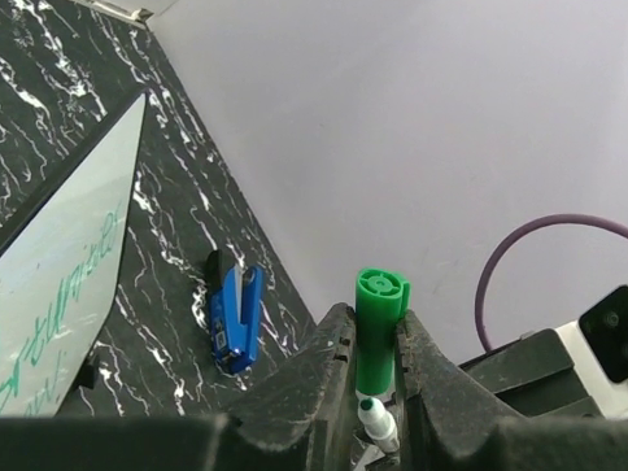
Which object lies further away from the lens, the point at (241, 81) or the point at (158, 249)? The point at (241, 81).
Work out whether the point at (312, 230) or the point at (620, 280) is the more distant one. The point at (312, 230).
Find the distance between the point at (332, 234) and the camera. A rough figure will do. 855 millimeters.
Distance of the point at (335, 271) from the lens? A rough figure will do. 858 millimeters.
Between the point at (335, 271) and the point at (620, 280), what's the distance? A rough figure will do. 406 millimeters.
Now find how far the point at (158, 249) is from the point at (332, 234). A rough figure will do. 295 millimeters.
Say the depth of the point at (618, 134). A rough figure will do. 687 millimeters.
